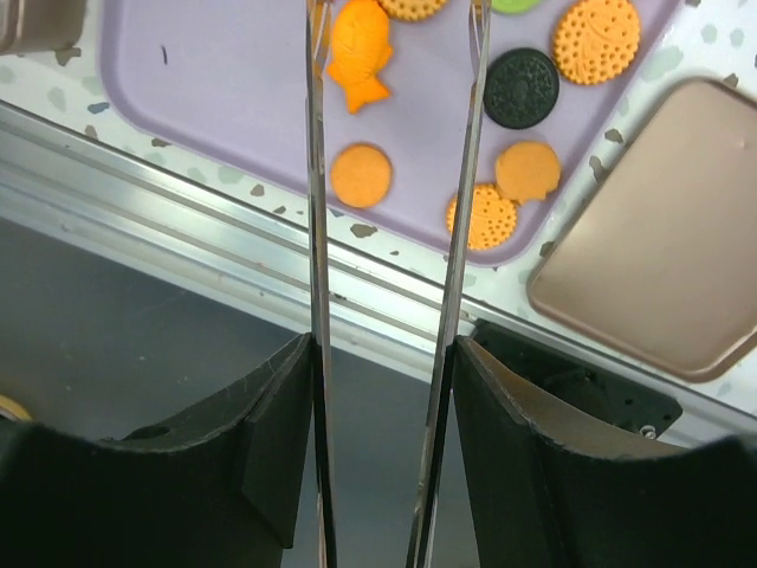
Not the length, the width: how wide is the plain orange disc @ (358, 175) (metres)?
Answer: 0.042 metres
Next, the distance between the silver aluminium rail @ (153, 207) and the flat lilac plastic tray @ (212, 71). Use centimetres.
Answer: 11.3 centimetres
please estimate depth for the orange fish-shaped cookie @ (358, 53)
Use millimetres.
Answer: 271 millimetres
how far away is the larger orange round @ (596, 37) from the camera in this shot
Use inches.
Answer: 10.3 inches
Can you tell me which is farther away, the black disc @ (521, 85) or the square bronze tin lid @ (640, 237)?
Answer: the square bronze tin lid
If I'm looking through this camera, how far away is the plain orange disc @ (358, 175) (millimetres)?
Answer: 314 millimetres
